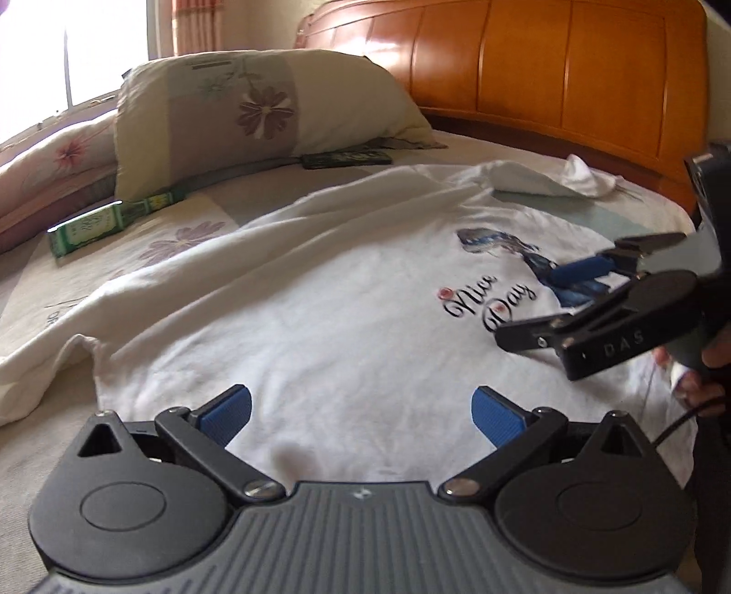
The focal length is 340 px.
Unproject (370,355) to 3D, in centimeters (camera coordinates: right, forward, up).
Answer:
(0.5, 19.4, -2.6)

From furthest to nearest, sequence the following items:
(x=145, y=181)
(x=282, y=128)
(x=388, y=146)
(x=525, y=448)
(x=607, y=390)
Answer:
(x=388, y=146), (x=282, y=128), (x=145, y=181), (x=607, y=390), (x=525, y=448)

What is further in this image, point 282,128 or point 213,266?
point 282,128

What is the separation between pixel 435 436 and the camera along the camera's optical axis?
0.149 m

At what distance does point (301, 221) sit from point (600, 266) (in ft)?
0.847

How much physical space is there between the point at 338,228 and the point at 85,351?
0.780 feet

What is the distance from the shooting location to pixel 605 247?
300 millimetres

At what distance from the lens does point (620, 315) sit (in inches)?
5.03

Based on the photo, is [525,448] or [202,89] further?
[202,89]

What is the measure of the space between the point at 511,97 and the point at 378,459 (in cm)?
93.8

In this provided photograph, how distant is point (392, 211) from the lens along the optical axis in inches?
13.09

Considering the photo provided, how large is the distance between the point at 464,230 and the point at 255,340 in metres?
0.230

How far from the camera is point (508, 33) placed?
24.86 inches

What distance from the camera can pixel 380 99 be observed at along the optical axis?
61.8cm

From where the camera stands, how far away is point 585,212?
0.377m

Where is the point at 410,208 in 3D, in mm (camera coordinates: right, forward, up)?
(50, 342, 105)

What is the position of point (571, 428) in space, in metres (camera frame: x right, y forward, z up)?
(0.064, 0.085, -0.036)

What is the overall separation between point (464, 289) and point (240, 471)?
0.694 feet

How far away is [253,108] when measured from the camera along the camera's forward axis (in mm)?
506

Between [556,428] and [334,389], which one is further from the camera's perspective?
[334,389]

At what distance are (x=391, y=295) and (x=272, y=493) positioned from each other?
18.8cm

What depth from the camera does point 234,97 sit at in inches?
19.20

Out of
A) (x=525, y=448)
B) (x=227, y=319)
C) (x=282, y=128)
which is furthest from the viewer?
(x=282, y=128)
